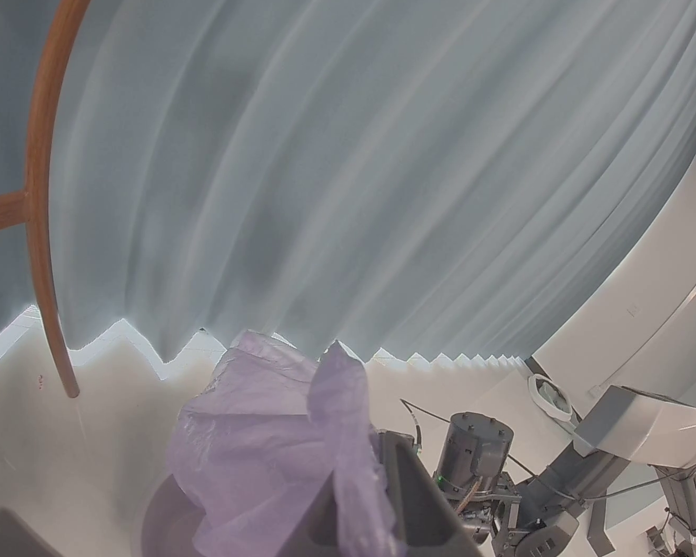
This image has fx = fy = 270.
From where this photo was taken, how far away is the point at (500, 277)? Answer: 90.7 cm
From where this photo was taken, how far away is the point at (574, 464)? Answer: 17.1 cm
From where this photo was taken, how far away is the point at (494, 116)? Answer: 44.8 cm
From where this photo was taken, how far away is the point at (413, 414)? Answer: 82.6 cm
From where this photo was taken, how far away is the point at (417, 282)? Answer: 75.7 cm
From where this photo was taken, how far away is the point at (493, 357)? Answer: 156.9 cm
